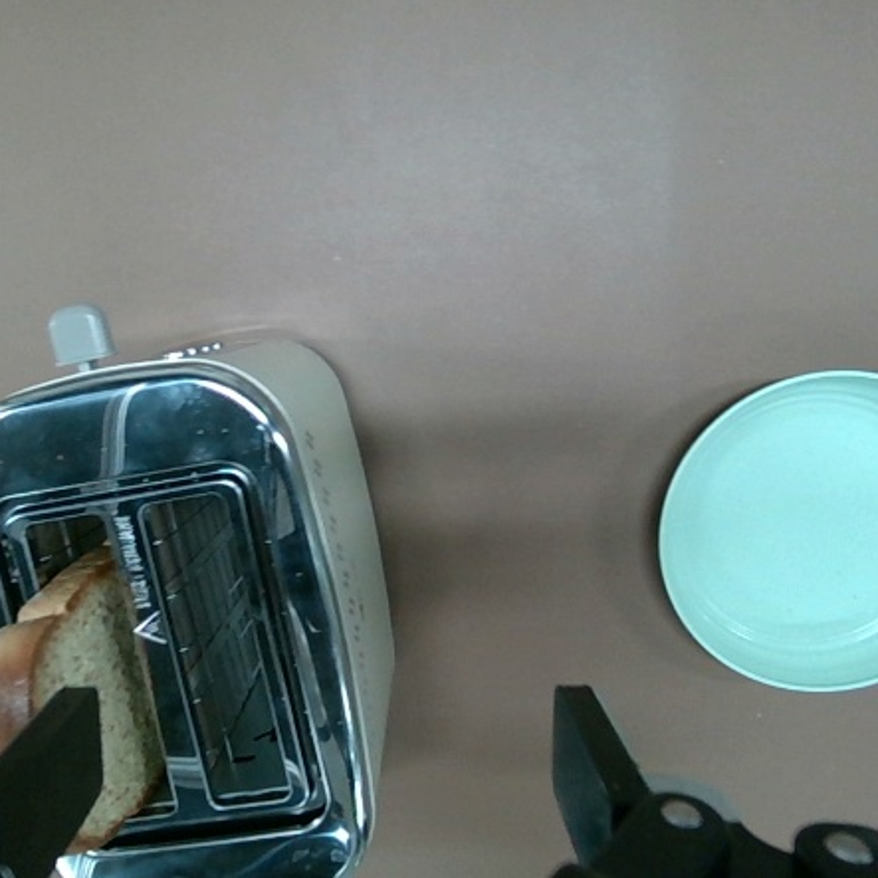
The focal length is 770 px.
From the bread slice near x=70, y=639, in which camera directions and by how much does the mint-green plate near x=833, y=522 lie? Left/right, up/down, forward/back please. Report lengths in meters.
Answer: Right by 0.403m; up by 0.023m; forward by 0.165m.
Which direction, right or left, gets the mint-green plate near x=833, y=522 over to the toaster?
Answer: Left.
The toaster is the goal: which vertical direction on screen gets the bread slice there?
Answer: Up.
Would a robot that picked up the toaster and carried it to the mint-green plate near x=833, y=522 need to move it farther from the camera or closer to the camera?
Answer: Farther.
